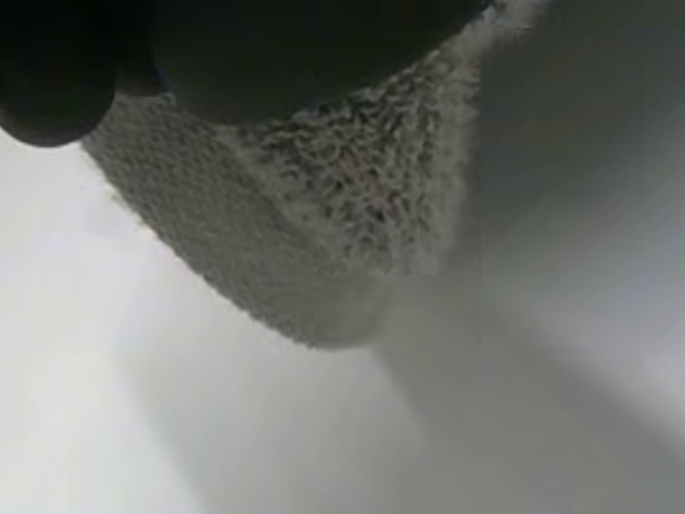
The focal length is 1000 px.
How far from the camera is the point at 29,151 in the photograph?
518mm

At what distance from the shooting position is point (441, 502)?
252 mm

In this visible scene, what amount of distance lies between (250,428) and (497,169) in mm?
105

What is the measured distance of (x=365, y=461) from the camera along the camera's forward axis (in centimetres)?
27.2

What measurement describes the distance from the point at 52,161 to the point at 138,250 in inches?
4.96

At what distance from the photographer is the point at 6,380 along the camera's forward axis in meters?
0.401

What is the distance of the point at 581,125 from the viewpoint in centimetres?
29.3

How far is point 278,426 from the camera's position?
29.6 cm

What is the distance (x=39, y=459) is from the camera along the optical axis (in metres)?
0.358

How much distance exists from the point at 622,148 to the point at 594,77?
0.031m

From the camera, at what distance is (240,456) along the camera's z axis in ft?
0.980

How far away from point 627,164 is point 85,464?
19.8cm

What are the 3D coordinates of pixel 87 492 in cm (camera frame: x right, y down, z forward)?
(-8.5, 7.8, 33.1)

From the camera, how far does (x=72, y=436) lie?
1.156 feet

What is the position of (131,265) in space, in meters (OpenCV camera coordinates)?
(-0.084, 0.004, 0.392)

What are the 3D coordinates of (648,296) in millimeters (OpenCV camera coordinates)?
(69, 8, 250)

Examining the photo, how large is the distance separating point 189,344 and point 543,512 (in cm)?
14.5
